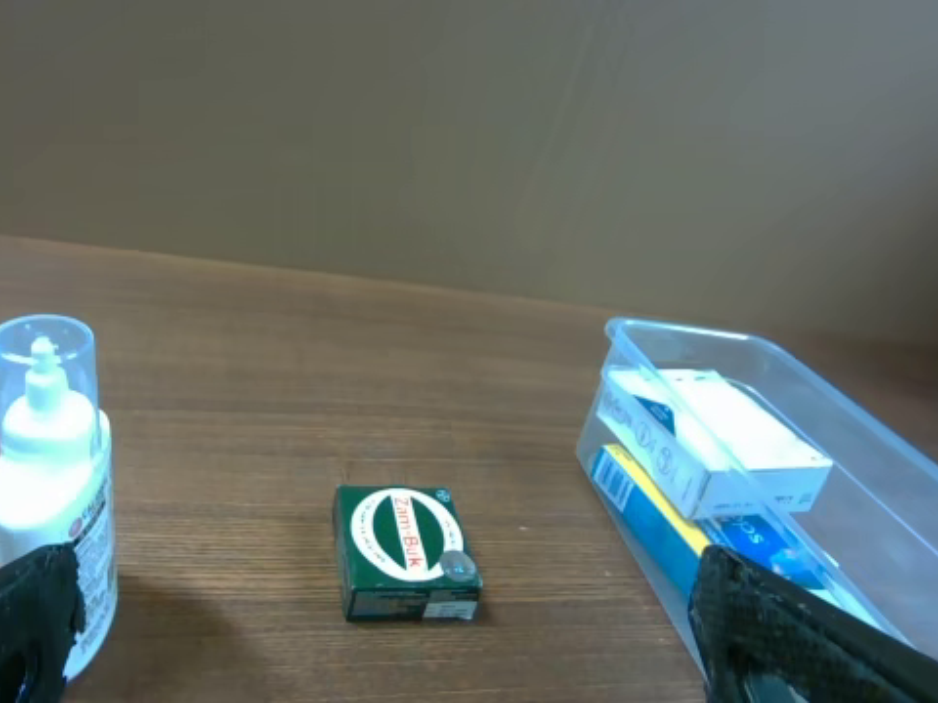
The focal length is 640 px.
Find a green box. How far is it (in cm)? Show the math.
Location: (403, 559)
Edges: (337, 554), (468, 551)
Size in the image = √((468 − 337)² + (554 − 551)²) = 131 px
True size ≈ 6.2 cm
Distance from the camera = focal length × true size / size in the image = 640 × 6.2 / 131 = 30.3 cm
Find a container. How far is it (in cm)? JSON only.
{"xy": [907, 539], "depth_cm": 32.4}
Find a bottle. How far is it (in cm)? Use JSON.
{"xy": [47, 495], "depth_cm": 19.4}
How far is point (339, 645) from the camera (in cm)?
27.5
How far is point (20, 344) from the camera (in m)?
0.20
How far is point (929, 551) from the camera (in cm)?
31.4
